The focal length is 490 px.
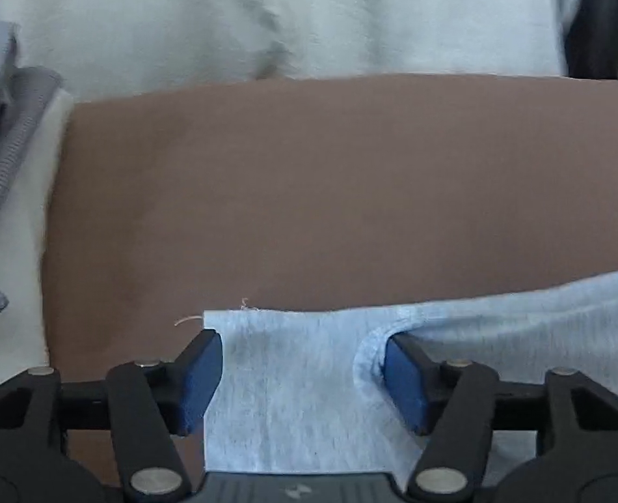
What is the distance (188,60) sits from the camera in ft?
1.78

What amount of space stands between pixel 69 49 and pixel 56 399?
0.57 m

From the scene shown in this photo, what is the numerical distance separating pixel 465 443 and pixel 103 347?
22.2 centimetres

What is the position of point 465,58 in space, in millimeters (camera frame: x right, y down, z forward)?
(222, -270, 620)

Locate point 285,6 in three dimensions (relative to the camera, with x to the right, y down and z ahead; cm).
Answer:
(-2.6, -28.2, 50.7)

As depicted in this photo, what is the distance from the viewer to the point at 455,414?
0.08 m

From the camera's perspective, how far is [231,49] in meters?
0.54

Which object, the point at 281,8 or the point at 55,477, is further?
the point at 281,8

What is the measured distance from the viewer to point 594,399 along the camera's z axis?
0.08 metres

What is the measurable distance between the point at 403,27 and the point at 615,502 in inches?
24.62

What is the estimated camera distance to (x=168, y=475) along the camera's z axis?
0.206 ft

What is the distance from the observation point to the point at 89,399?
0.291 feet

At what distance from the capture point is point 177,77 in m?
0.55

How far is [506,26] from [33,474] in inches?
29.12

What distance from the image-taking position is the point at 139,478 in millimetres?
62

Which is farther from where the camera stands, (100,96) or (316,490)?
(100,96)

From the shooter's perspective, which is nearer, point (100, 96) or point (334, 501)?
point (334, 501)

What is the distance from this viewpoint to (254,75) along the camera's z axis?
559 mm

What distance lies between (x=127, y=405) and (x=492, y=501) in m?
0.07

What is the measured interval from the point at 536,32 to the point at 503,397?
71.4 centimetres

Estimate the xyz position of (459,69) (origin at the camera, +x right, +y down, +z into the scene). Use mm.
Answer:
(214, -255, 626)
